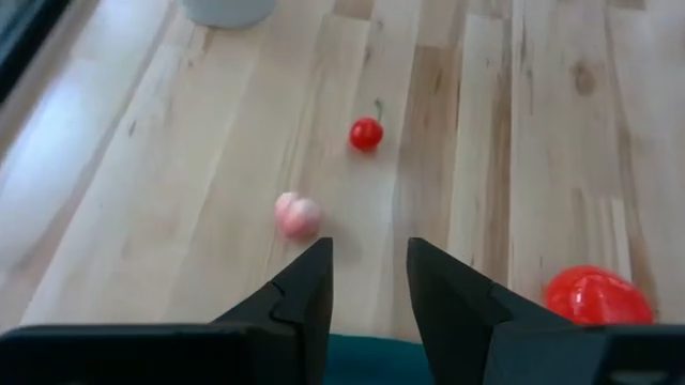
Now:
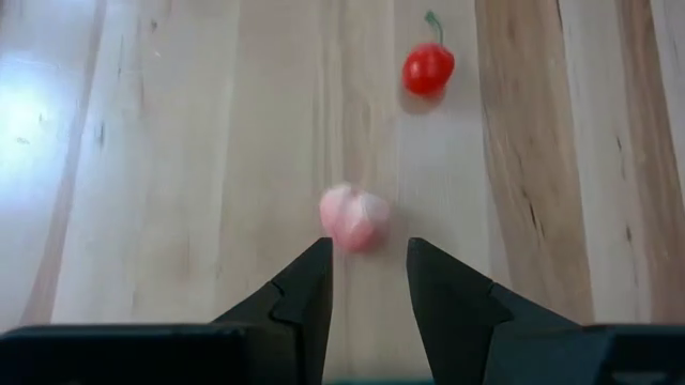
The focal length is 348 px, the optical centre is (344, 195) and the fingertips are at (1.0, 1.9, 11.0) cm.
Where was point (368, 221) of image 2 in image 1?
[303, 216]
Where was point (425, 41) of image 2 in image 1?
[368, 115]
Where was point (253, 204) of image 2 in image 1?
[230, 197]
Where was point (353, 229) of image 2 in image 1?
[292, 220]
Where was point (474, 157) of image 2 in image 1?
[386, 195]
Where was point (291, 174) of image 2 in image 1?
[261, 182]
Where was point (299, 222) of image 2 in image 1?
[258, 214]
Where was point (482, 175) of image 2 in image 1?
[388, 207]
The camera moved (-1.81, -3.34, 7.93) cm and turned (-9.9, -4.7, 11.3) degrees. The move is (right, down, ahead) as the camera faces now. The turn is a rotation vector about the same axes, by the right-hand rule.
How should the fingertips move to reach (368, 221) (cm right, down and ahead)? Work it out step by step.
In image 1: (303, 216)
Lens distortion: small
With the camera's turn undone = (303, 216) rotated by (9.9, 4.7, -11.3) degrees = (331, 161)
Shift in y = 161 - 221 = -60 px
Pixels from centre = 161 - 195 = -34 px
Depth = (focal length * move down - pixels from centre * move ahead) / shift = (348 * (-3.34) - (-34) * 7.93) / (-60) = (-1162.32 - (-269.62)) / (-60) = -892.7 / (-60) = 14.9 cm
Right of the camera = (x - centre x) * depth / focal length = (368 - 344) * 14.9 / 348 = 1.0 cm
Down from the camera = (y - centre y) * depth / focal length = (221 - 195) * 14.9 / 348 = 1.1 cm
Offset = (right, down, depth) - fingertips = (1.0, 1.1, 14.9) - (1.0, 1.9, 11.0) = (0.0, -0.8, 3.9) cm
Between the fingers? no
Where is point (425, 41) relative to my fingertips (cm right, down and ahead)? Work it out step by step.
In image 1: (368, 115)
Lens distortion: small
With the camera's turn undone = (368, 115) rotated by (9.9, 4.7, -11.3) degrees = (376, 41)
Shift in x = 376 - 425 = -49 px
Pixels from centre = 376 - 344 = 32 px
Depth = (focal length * move right - pixels from centre * move ahead) / shift = (348 * (-1.81) - 32 * 7.93) / (-49) = (-629.88 - 253.76) / (-49) = -883.64 / (-49) = 18.0 cm
Right of the camera = (x - centre x) * depth / focal length = (425 - 344) * 18.0 / 348 = 4.2 cm
Down from the camera = (y - centre y) * depth / focal length = (41 - 195) * 18.0 / 348 = -8.0 cm
Offset = (right, down, depth) - fingertips = (4.2, -8.0, 18.0) - (1.0, 1.9, 11.0) = (3.2, -9.9, 7.0) cm
Between the fingers? no
